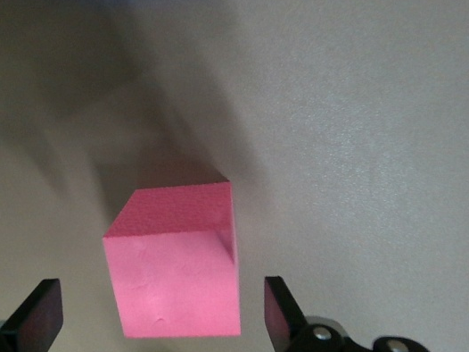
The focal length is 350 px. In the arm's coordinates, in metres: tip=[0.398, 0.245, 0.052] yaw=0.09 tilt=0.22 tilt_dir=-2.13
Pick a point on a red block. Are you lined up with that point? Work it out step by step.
Red block: pixel (176, 272)
Where the gripper would land: (164, 281)
Offset right in the picture ≈ 0.007 m
Offset up in the picture ≈ 0.006 m
Picture right, in the arm's axes = (cos(yaw), sin(yaw)) = (cos(0.09), sin(0.09)) = (0.996, 0.090)
Picture up, in the arm's axes = (-sin(yaw), cos(yaw)) = (-0.090, 0.996)
Move = offset right × picture right + offset up × picture up = 0.007 × (0.996, 0.090) + 0.006 × (-0.090, 0.996) = (0.006, 0.007) m
Goal = tip + move = (0.398, 0.245) + (0.006, 0.007) = (0.404, 0.252) m
Length of the move = √(0.006² + 0.007²) = 0.009 m
Lined up (within 0.02 m)? 0.009 < 0.02, so yes
